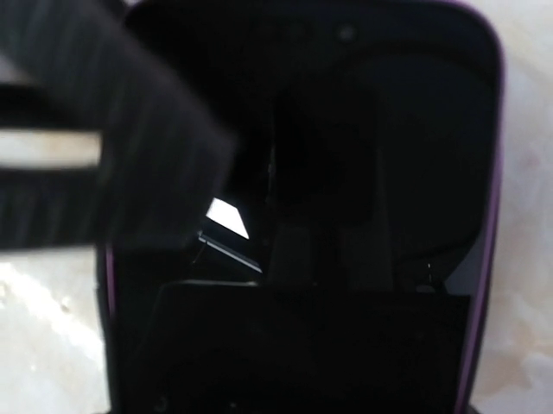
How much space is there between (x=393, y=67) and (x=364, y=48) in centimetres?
1.1

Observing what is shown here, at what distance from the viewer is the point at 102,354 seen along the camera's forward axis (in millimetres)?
115

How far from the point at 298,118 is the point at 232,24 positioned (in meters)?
0.035

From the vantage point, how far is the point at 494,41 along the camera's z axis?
117 mm

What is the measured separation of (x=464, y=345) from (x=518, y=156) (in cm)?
5.5

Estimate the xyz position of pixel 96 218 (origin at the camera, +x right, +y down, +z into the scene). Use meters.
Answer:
(-0.022, 0.001, 0.054)

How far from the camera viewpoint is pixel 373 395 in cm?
11.5

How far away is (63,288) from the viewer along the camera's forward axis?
118 mm

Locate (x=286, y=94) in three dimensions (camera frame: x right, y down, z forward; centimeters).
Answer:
(0.4, -3.3, 12.6)

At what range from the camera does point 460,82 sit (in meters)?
0.124

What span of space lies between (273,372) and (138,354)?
0.039 meters

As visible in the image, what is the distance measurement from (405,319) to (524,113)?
0.068 m

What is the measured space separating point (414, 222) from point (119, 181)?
0.301 ft

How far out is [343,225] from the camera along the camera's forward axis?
0.124 m

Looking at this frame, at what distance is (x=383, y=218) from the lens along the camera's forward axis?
123 mm

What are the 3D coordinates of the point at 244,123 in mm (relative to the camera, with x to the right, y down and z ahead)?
(-8, -24, 125)

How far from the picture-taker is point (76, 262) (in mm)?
118

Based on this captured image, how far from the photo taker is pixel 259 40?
0.414 feet
